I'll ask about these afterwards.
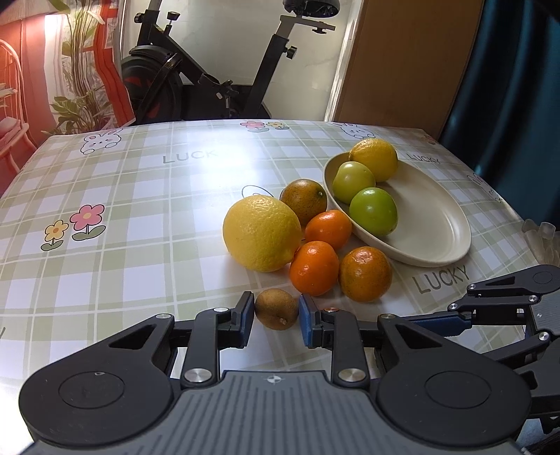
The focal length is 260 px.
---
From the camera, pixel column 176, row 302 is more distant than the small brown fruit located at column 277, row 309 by 0.030 m.
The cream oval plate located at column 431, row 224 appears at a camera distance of 0.275 m.
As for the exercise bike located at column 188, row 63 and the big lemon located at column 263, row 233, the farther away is the exercise bike.
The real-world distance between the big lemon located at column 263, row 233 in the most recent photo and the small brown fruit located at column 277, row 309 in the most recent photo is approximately 0.052 m.
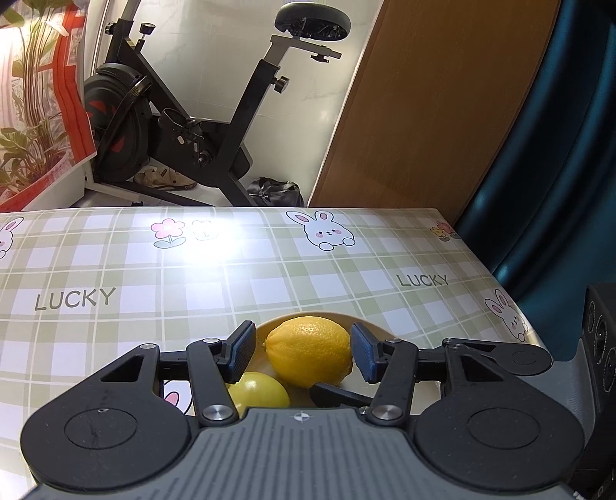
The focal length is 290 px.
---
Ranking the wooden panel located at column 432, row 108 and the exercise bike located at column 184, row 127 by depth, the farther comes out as the exercise bike.
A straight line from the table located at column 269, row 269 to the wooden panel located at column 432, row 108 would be 0.396 m long.
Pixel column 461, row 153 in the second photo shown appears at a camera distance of 0.457 m.
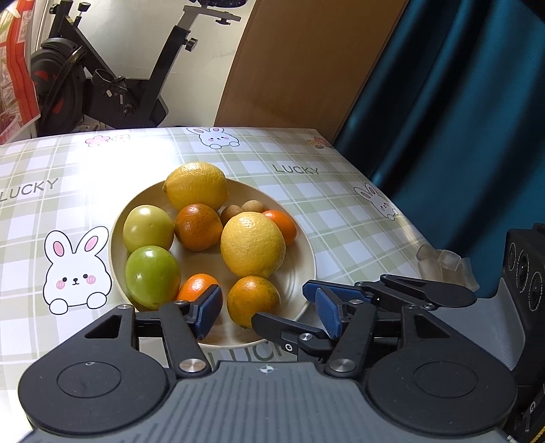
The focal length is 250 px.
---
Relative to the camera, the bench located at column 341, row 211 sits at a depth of 0.367 m.
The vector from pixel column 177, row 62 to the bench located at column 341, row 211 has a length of 1.047 m.
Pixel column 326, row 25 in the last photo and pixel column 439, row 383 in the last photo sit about 0.611 m from each other.
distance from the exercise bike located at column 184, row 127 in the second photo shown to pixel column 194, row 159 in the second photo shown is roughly 0.199 m
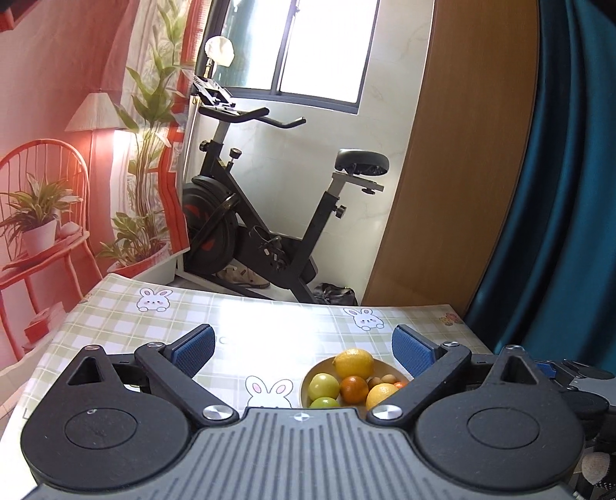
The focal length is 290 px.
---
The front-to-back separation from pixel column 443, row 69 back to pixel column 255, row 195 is 0.951 m.
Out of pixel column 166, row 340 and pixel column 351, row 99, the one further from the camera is pixel column 351, row 99.
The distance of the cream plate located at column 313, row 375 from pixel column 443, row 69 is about 0.740 m.
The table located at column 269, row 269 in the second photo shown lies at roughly 0.301 m from the camera.
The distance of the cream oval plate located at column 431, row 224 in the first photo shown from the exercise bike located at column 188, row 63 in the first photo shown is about 1.032 m.
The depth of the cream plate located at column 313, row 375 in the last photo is 0.413 m.
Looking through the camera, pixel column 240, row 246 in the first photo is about 0.175 m away.
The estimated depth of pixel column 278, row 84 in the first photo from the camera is 1.108 m.
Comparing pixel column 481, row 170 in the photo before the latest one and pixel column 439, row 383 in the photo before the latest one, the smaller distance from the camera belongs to pixel column 439, row 383 in the photo before the latest one.
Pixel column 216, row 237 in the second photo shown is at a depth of 0.315 m.
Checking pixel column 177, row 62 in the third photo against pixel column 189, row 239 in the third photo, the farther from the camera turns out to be pixel column 177, row 62 in the third photo.
